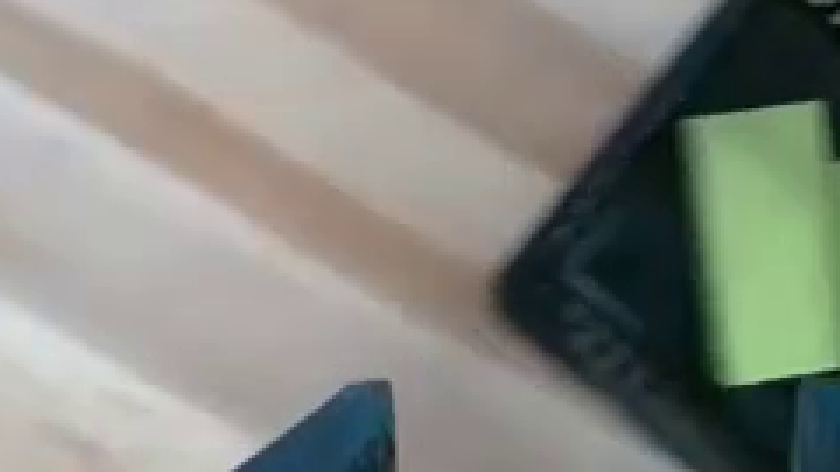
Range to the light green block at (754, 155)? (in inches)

Looks like 9.9 in.

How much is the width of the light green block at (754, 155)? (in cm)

About 3.0 cm, judging by the image.

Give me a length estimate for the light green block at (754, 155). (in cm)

It measures roughly 5.9 cm.

